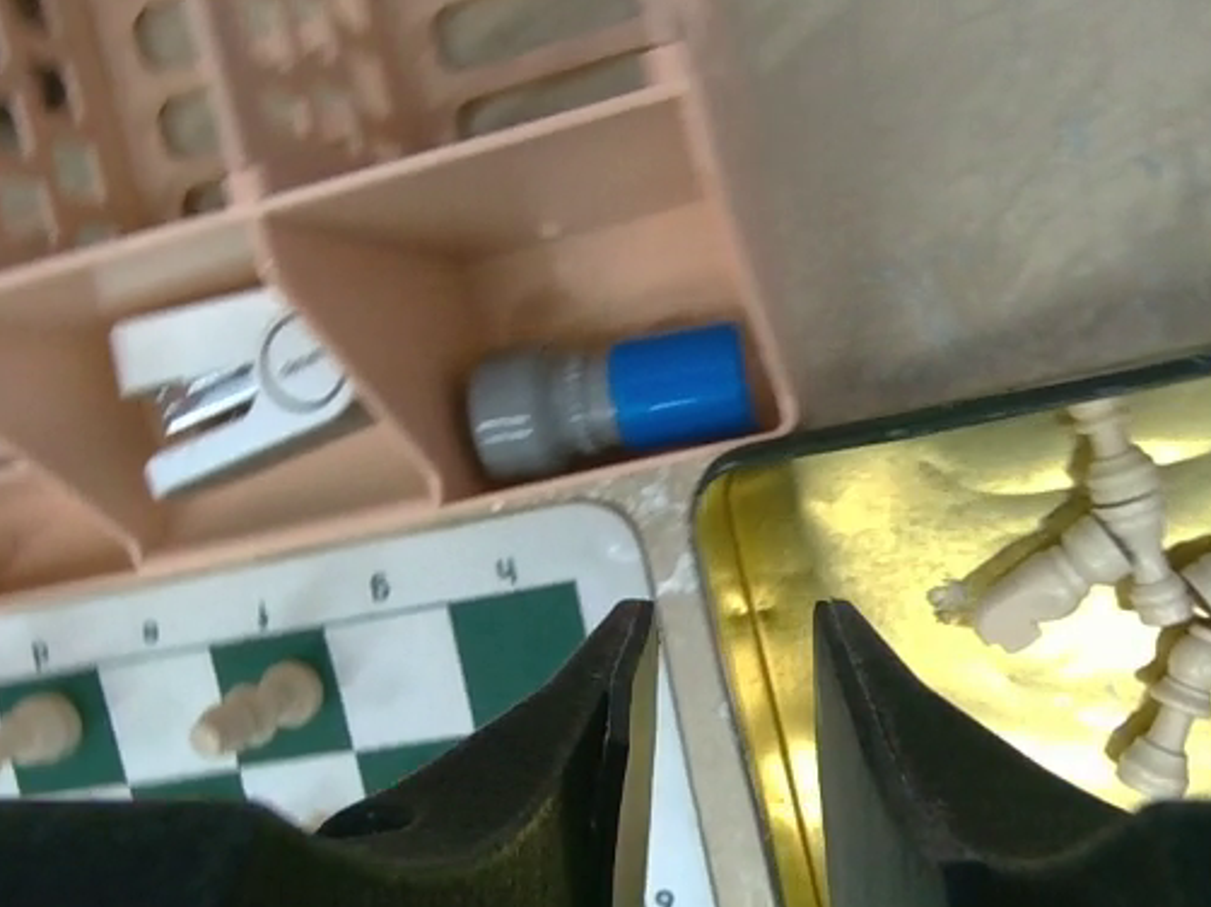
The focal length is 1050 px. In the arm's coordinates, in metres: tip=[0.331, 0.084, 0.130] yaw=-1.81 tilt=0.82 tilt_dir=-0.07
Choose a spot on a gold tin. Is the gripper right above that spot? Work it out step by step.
Gold tin: at (879, 510)
Where the gripper would land: (822, 533)
Error right in the image ~ 0.014 m
Error up in the image ~ 0.006 m
Image right, in the arm's axes = (cos(yaw), sin(yaw)) = (cos(-1.81), sin(-1.81)) = (-0.237, -0.972)
Image up, in the arm's axes = (-sin(yaw), cos(yaw)) = (0.972, -0.237)
Move = error right * image right + error up * image up = 0.014 * (-0.237, -0.972) + 0.006 * (0.972, -0.237) = (0.003, -0.015) m
Goal = tip + move = (0.331, 0.084) + (0.003, -0.015) = (0.334, 0.069) m
Length of the move = sqrt(0.003**2 + (-0.015)**2) = 0.015 m
Lined up (within 0.02 m)? 0.015 < 0.02, so yes
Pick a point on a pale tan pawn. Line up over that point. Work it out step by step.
Pale tan pawn: at (268, 705)
Where the gripper would land: (822, 533)
Error right in the image ~ -0.143 m
Error up in the image ~ -0.045 m
Image right, in the arm's axes = (cos(yaw), sin(yaw)) = (cos(-1.81), sin(-1.81)) = (-0.237, -0.972)
Image up, in the arm's axes = (-sin(yaw), cos(yaw)) = (0.972, -0.237)
Move = error right * image right + error up * image up = -0.143 * (-0.237, -0.972) + (-0.045) * (0.972, -0.237) = (-0.010, 0.150) m
Goal = tip + move = (0.331, 0.084) + (-0.010, 0.150) = (0.321, 0.234) m
Length of the move = sqrt((-0.010)**2 + 0.150**2) = 0.150 m
Lined up before moving (within 0.02 m)? 0.150 >= 0.02, so no
